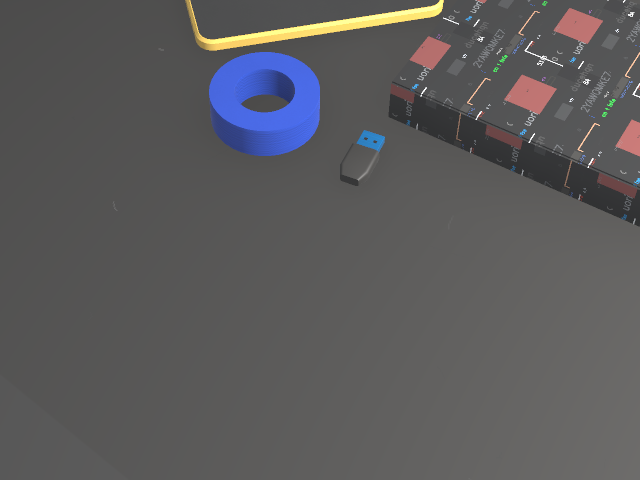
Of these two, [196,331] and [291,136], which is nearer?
[196,331]

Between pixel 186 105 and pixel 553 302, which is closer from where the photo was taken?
pixel 553 302

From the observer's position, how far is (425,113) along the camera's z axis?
65.1 centimetres

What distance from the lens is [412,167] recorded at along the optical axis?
646 mm

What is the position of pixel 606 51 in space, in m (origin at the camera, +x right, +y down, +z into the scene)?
(0.153, -0.101, 0.665)

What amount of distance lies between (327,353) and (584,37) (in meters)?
0.23

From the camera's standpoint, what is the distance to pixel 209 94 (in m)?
0.65

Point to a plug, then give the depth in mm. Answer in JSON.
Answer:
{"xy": [361, 158], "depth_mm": 639}

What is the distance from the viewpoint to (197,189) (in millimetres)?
634

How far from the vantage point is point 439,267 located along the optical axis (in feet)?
1.99

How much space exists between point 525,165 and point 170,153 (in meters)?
0.18

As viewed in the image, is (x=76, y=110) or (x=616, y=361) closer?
(x=616, y=361)

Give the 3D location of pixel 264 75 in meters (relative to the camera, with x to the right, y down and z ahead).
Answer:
(-0.030, -0.088, 0.666)

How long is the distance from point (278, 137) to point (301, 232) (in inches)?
2.16

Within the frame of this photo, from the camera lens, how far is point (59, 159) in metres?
0.65

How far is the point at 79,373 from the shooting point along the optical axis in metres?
0.56

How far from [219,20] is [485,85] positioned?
15.9cm

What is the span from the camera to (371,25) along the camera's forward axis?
2.328ft
